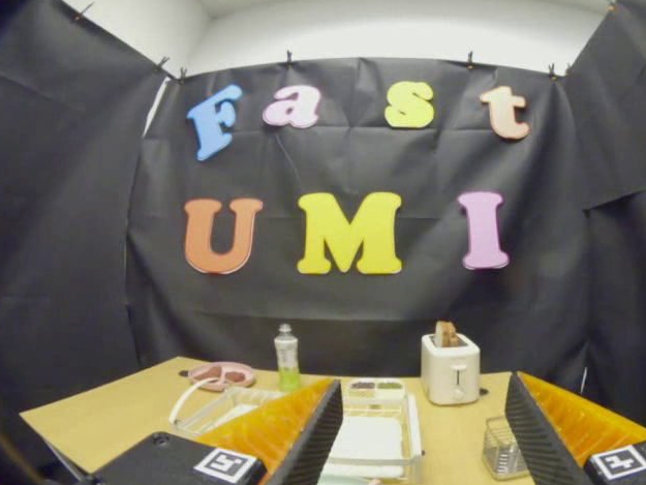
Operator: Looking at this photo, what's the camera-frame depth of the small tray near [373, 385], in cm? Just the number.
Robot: 80.1
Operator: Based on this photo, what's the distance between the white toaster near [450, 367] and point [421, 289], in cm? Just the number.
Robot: 38.9
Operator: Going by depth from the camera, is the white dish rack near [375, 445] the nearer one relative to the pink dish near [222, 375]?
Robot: yes
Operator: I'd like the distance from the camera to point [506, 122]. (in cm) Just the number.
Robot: 106.0
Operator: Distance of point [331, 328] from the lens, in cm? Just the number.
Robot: 105.8
